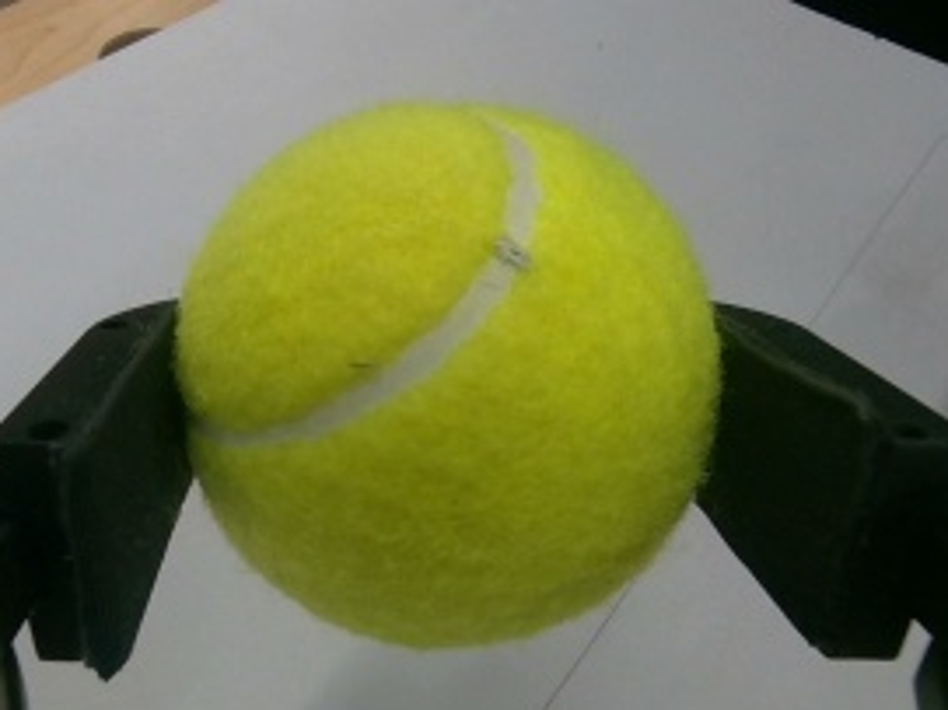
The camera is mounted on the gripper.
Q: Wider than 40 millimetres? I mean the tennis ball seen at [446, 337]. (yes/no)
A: yes
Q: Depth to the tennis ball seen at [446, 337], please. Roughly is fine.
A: 77 millimetres
